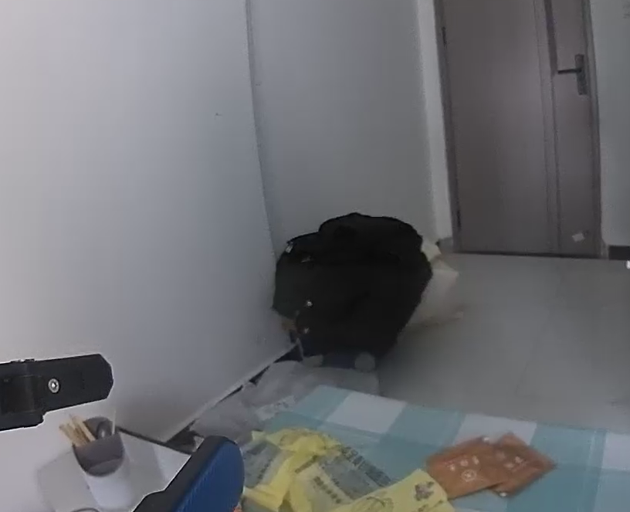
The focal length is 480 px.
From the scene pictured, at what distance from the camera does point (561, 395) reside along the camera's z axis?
1125 millimetres

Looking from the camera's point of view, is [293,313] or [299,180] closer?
[293,313]

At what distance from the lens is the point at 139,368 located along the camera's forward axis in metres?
1.116

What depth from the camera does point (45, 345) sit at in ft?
3.004

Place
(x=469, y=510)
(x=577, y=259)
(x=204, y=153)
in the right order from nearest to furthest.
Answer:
1. (x=469, y=510)
2. (x=204, y=153)
3. (x=577, y=259)

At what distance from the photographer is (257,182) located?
1465 mm

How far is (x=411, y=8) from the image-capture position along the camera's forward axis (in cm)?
234.8

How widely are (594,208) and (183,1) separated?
215.1cm

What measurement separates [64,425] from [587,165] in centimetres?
246.0

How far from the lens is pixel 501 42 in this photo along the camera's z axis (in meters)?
2.259

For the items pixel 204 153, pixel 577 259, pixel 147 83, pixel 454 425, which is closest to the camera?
pixel 454 425

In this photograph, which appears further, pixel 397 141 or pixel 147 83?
pixel 397 141

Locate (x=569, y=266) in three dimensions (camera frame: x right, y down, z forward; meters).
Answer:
(1.277, 0.035, 2.167)

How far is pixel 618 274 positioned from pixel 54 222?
7.384ft

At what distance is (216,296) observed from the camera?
132.9 centimetres

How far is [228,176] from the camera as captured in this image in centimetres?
136.7

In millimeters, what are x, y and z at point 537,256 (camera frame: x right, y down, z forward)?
(1196, -13, 2379)

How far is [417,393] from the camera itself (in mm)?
1301

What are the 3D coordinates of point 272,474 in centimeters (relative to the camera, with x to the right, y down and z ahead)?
(-4.5, 18.4, 38.0)

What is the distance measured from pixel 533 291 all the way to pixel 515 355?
625 millimetres

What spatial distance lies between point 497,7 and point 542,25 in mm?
272

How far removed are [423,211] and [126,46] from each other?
6.120 ft

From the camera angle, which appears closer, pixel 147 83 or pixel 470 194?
pixel 147 83
